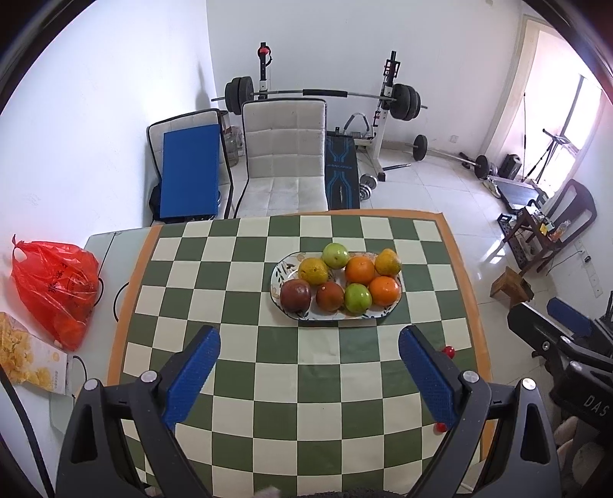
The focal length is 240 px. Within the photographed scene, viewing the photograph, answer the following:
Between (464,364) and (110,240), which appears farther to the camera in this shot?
(110,240)

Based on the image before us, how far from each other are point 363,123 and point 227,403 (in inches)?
91.10

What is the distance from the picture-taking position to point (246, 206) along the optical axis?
3.488 feet

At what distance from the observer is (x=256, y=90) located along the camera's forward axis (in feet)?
5.030

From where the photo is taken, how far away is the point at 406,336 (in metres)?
0.104

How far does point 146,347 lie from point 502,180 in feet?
11.254

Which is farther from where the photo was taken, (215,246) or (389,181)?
(389,181)

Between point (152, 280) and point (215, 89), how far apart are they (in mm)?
2042

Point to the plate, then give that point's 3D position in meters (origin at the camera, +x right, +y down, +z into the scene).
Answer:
[291, 264], at (-0.036, 0.010, 0.516)

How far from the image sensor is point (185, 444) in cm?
30.3

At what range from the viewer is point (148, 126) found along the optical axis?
2.823 feet

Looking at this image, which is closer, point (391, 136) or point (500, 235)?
point (500, 235)

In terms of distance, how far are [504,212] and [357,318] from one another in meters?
2.492

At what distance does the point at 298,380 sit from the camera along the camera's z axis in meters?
0.396

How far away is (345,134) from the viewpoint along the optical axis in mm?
2011

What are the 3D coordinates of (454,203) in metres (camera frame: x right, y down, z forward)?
(1.344, -0.521, 1.807)

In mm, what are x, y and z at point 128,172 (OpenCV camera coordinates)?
(-821, -403, 789)

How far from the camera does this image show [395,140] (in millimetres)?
2184
